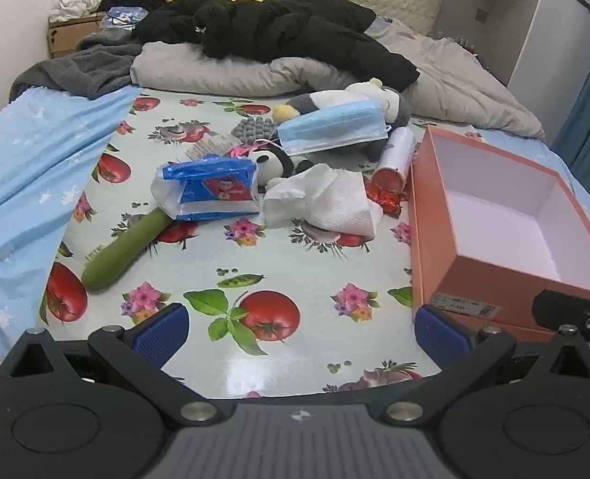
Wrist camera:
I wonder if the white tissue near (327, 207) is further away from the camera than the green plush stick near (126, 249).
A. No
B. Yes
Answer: B
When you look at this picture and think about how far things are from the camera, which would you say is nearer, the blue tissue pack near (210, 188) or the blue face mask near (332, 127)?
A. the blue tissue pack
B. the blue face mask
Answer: A
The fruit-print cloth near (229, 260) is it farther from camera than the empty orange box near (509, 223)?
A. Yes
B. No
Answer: B
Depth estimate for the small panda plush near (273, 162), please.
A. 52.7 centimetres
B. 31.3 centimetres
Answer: A
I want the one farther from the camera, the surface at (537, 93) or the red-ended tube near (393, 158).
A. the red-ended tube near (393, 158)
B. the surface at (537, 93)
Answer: B
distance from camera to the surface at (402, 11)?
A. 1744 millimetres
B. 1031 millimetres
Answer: A
